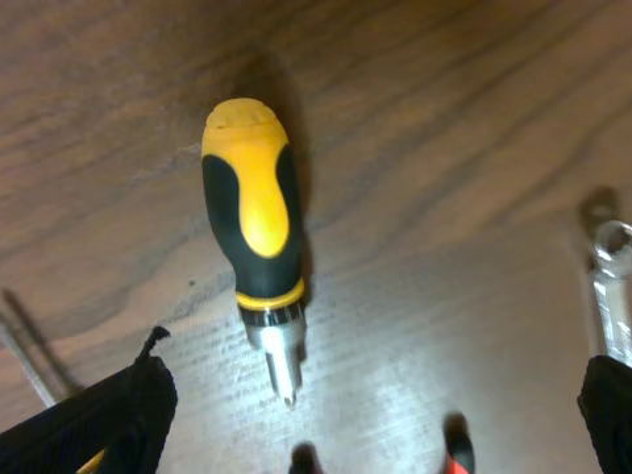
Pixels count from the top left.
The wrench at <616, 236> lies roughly 129 mm from the fingertips.
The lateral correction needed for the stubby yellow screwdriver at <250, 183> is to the left.
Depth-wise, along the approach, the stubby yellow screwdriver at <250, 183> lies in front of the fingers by 50 mm.
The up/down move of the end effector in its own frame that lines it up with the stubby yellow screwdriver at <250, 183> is 32 mm up.
